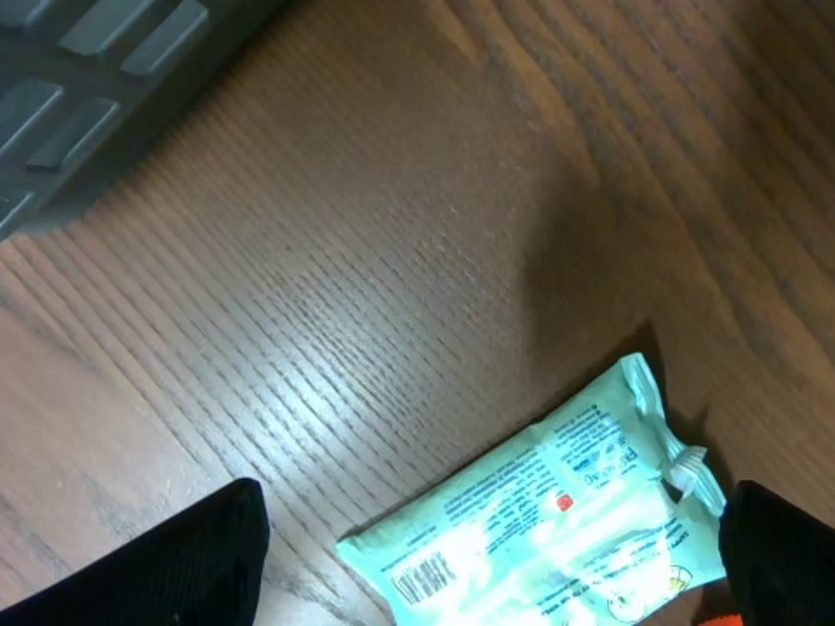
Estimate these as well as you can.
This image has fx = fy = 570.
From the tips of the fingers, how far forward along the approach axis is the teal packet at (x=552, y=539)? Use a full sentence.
Measured along the approach axis, the fingertips are short of the teal packet at (x=552, y=539) by 0.071 meters.
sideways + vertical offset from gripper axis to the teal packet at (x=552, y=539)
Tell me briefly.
Shift 0.022 meters to the right and 0.084 meters down.
